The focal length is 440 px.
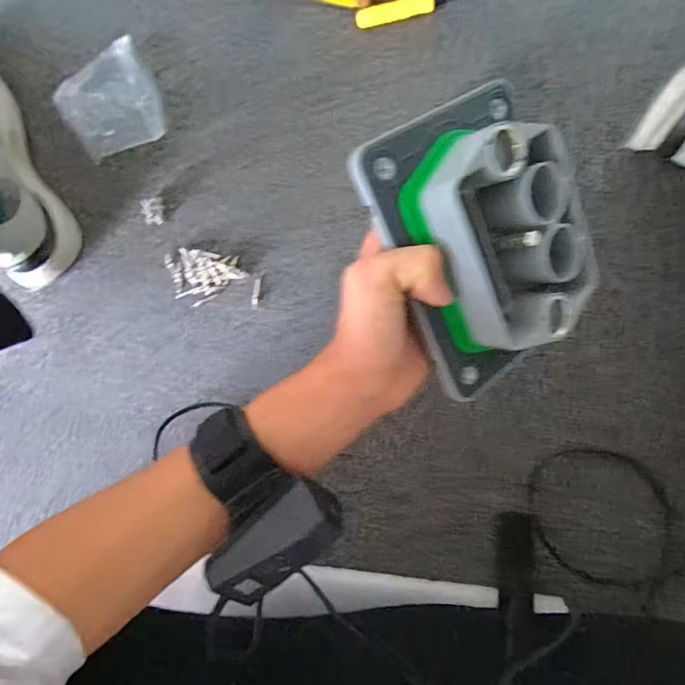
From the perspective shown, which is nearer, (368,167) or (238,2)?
(368,167)

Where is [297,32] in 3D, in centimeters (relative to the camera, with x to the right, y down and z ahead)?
(-4.5, -31.0, 43.8)

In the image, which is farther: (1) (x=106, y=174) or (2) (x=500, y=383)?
(1) (x=106, y=174)

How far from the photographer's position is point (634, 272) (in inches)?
16.21

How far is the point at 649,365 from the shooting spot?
1.337ft

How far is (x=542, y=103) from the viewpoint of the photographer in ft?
1.35

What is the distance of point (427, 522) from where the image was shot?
434 mm

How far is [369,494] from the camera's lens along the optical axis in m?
0.44

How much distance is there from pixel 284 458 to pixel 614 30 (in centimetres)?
47.6

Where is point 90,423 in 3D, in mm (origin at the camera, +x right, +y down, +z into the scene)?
(-279, 90, 484)

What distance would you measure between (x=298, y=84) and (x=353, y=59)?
59 mm

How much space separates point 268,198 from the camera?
449 millimetres

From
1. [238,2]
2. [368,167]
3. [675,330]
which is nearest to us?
[368,167]

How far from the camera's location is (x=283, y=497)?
0.21 meters

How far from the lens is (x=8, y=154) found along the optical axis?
452 mm

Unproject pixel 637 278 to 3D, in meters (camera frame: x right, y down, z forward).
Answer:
(0.277, -0.060, 0.411)

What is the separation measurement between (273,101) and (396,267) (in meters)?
0.33

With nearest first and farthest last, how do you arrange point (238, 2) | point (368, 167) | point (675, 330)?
1. point (368, 167)
2. point (675, 330)
3. point (238, 2)

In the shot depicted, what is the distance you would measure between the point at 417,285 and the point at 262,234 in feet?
0.90

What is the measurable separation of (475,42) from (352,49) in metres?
0.12

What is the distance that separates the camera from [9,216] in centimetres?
41.6

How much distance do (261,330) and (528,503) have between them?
314mm
